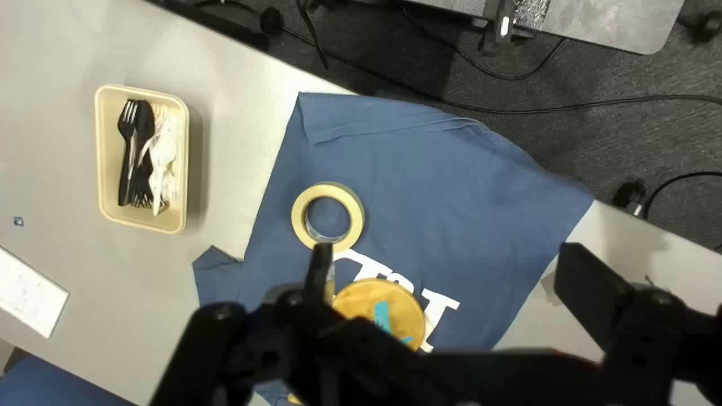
From where this photo was taken, how far away is pixel <97, 360>?
It's about 87.2 cm away.

between pixel <651, 25> and pixel <68, 156> which is further from camera
Pixel <68, 156>, I'd say.

Estimate how far from the lens pixel <462, 32> is.
That's 126.6 cm.

What's the z-distance of pixel <243, 272> from the camera?
73.0 cm or so.

What's the distance to pixel <571, 101> from the camera position?
Somewhere near 125.5 cm.

